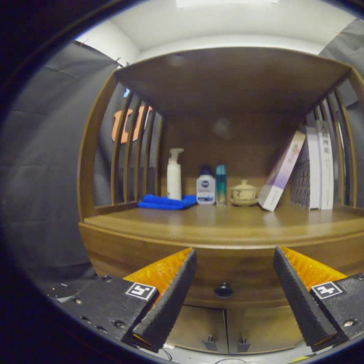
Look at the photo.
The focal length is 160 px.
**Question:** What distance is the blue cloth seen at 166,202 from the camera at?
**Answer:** Approx. 43.6 centimeters

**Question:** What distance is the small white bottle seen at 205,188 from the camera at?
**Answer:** Approx. 50.9 centimeters

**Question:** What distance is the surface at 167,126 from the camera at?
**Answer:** Approx. 60.0 centimeters

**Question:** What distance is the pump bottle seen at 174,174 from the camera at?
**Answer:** Approx. 50.3 centimeters

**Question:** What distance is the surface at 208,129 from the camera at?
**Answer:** Approx. 54.6 centimeters

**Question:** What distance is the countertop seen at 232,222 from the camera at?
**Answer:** Approx. 27.6 centimeters

